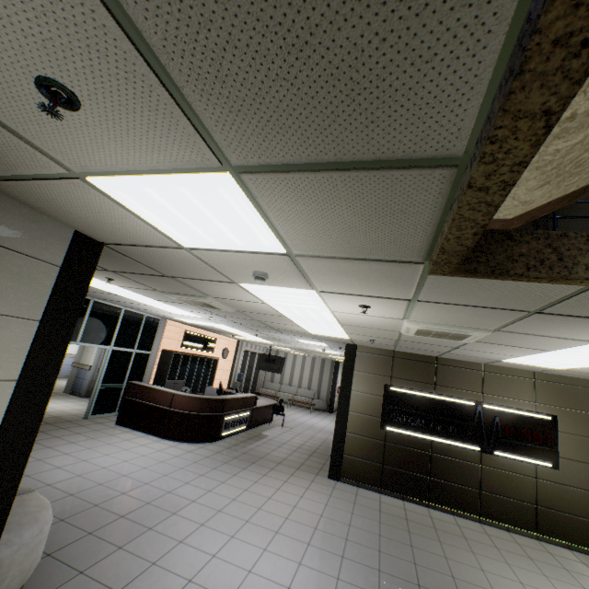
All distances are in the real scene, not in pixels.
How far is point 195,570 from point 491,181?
4.67 metres

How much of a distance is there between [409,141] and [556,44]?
0.44 m

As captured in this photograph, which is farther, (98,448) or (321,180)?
(98,448)

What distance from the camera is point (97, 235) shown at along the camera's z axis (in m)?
2.70

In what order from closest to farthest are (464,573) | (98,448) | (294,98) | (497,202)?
1. (294,98)
2. (497,202)
3. (464,573)
4. (98,448)

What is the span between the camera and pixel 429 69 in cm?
80

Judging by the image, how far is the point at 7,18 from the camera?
0.87 meters

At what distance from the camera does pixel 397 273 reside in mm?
2307

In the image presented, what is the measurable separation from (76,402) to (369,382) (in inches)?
380

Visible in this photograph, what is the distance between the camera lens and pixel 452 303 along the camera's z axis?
2.79 m

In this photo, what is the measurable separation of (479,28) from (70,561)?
5.19m

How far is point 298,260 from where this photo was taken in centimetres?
242

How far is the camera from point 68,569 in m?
3.10

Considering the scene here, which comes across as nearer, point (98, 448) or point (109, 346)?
point (98, 448)

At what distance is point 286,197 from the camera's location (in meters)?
1.53

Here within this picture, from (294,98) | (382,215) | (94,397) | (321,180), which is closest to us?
(294,98)

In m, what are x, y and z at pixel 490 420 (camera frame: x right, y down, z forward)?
(4.37, 2.79, 6.55)

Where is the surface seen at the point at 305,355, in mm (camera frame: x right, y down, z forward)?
(728, 4208, 20250)

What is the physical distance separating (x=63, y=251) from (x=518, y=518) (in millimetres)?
8947

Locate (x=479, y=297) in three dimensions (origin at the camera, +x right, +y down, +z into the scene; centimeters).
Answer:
(157, 3, 251)

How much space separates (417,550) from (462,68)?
625 centimetres

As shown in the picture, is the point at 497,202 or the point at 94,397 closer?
the point at 497,202

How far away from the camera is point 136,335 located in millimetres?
9742
